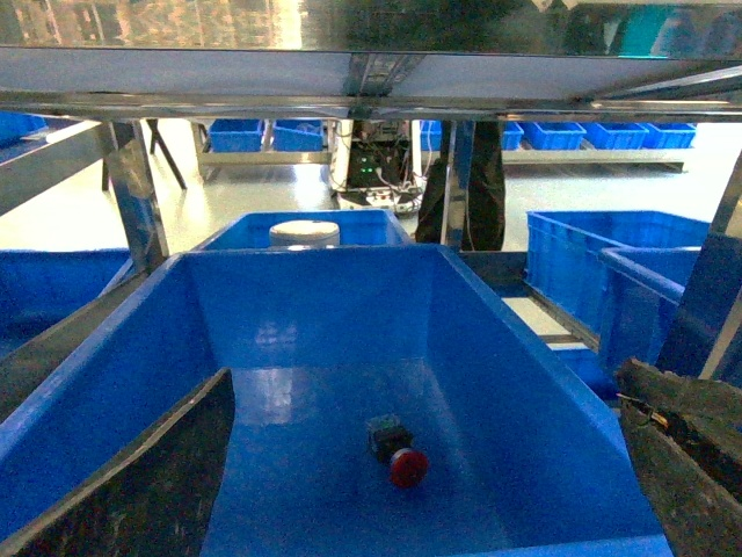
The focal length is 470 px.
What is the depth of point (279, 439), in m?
0.51
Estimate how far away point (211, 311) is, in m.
0.61
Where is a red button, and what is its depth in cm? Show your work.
Location: (405, 468)
Endpoints: (409, 448), (409, 487)
Apparent span = 487 - 448 = 39 px
Physical span: about 3.7 cm
Depth = focal length * physical span / apparent span = 470 * 3.7 / 39 = 44.6 cm
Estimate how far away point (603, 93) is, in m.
0.41
